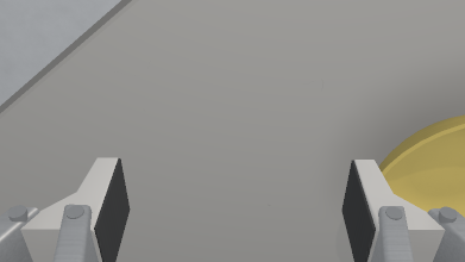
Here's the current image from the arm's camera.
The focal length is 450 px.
| the spot at pixel 309,172 left-right relation to gripper | Right. |
| the spot at pixel 154,174 approach-axis distance ahead of gripper | 12.5 cm. |
| side offset from the jaws to the spot at pixel 66,83 | Left: 10.3 cm. |
| the spot at pixel 154,174 horizontal side vs hand | Left. |
